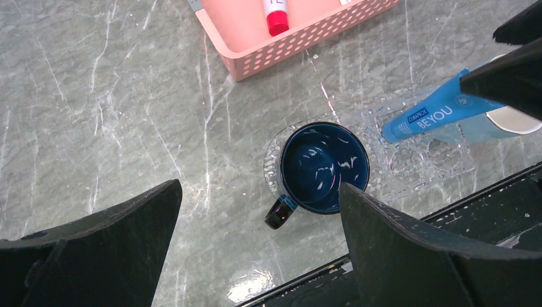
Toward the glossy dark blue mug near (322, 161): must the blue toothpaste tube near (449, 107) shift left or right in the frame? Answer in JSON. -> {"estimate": "left"}
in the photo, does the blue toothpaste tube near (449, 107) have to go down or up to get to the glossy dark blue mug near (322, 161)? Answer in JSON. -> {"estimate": "down"}
